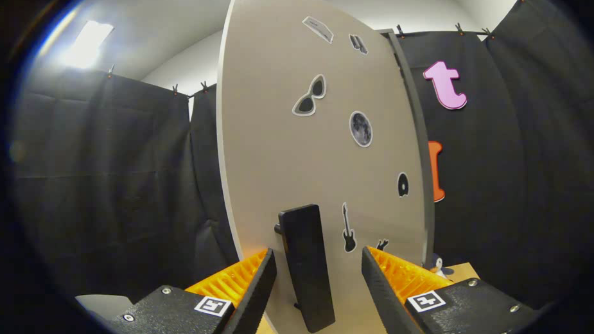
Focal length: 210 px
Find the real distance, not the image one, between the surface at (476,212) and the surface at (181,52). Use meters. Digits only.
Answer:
3.26
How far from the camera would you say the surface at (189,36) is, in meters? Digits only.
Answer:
1.81
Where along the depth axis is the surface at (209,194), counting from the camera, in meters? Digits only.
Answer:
1.22
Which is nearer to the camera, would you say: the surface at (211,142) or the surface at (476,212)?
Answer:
surface at (476,212)
